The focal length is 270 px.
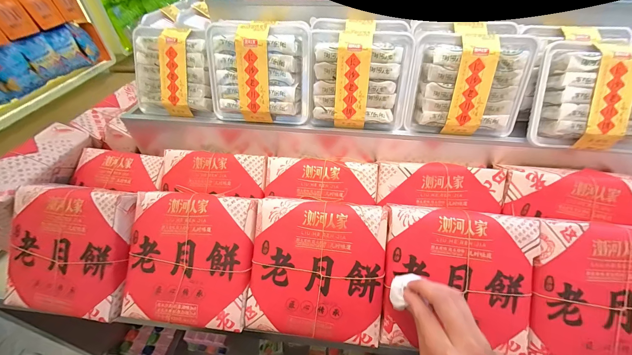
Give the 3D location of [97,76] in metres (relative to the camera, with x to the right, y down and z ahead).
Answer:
(-1.415, -0.652, 1.737)

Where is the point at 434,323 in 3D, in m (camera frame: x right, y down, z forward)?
(0.120, 0.148, 0.272)

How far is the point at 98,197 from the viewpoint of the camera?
392 millimetres

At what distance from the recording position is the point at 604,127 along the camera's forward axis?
0.38 meters

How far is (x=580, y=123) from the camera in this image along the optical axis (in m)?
0.38

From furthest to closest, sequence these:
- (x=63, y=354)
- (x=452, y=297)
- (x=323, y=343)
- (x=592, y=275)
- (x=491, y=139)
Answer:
1. (x=63, y=354)
2. (x=323, y=343)
3. (x=491, y=139)
4. (x=592, y=275)
5. (x=452, y=297)

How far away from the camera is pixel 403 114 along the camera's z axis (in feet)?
1.47

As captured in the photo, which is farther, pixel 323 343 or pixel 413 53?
pixel 323 343

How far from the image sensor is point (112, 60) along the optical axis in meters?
1.84

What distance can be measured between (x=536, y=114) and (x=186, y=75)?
56.9cm

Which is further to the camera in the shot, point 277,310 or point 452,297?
point 277,310

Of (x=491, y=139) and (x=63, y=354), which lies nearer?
(x=491, y=139)

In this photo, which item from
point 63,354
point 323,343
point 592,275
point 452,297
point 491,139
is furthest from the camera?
point 63,354

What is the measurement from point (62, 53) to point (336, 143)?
1.79 m

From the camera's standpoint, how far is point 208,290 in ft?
1.26

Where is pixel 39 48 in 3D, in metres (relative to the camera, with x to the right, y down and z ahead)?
(-1.408, -0.656, 1.364)

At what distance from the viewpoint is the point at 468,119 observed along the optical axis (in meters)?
0.42

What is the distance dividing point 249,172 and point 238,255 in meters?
0.14

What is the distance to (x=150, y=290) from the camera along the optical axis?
39.2 cm

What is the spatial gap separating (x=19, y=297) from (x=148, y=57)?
1.410 ft

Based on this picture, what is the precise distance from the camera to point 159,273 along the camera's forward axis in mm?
393

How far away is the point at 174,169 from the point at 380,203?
0.36 metres

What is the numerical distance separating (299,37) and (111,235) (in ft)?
1.35
